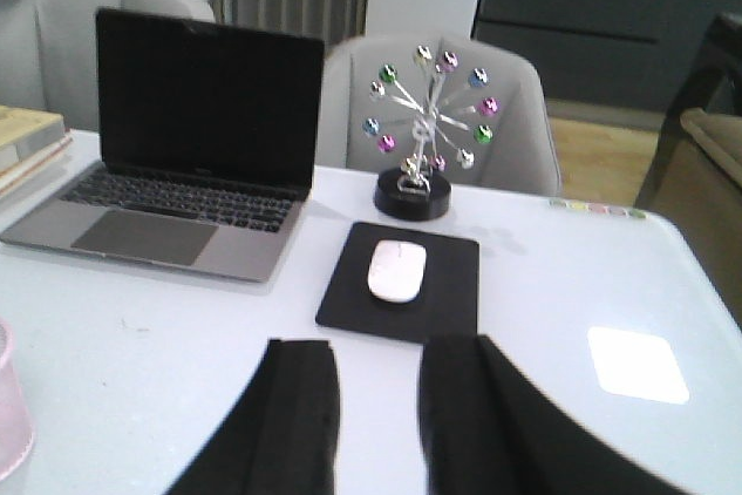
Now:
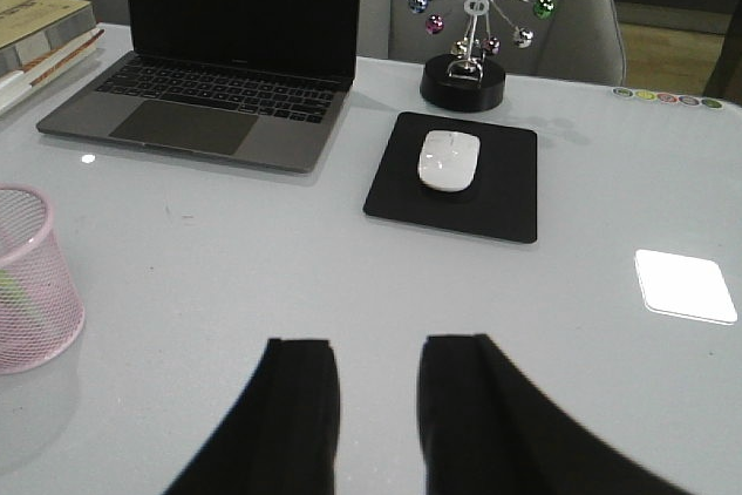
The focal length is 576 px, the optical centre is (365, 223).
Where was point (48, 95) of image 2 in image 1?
[11, 204]
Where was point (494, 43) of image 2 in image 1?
[439, 161]
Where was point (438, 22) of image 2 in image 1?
[390, 142]
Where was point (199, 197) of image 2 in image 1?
[156, 309]
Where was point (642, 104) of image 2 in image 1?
[575, 216]
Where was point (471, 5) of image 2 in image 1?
[418, 131]
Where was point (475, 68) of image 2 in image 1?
[423, 183]
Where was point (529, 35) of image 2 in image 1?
[470, 157]
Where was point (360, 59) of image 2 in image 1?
[318, 168]
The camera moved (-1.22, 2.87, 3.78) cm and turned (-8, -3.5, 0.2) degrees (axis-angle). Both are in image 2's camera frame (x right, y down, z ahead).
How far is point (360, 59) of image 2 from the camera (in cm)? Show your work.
Match in image 1: (318, 168)
Lens distortion: small
With the camera's turn undone = (318, 168) rotated by (8, 3.5, -0.2) degrees = (352, 86)
Parallax in y = 86 - 59 = 27 px
Pixels from centre = 86 - 223 = -137 px
Depth = (focal length · move down - pixels from centre · move ahead) / parallax = (576 · 2.87 - (-137) · 3.78) / 27 = (1653.12 - (-517.86)) / 27 = 2170.98 / 27 = 80.4 cm
